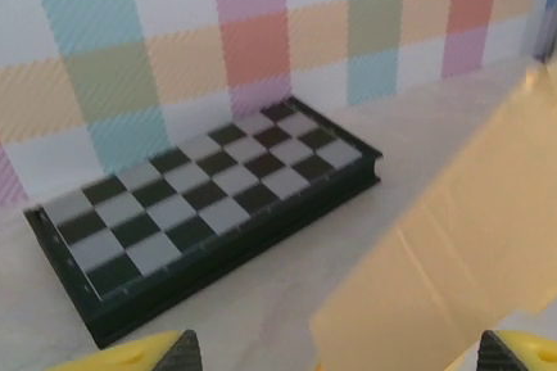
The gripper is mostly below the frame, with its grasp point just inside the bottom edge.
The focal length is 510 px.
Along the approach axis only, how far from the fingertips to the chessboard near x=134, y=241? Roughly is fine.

Around 34 centimeters to go.

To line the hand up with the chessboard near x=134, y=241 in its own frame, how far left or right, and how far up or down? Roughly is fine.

Move 20 centimeters left and 21 centimeters down.

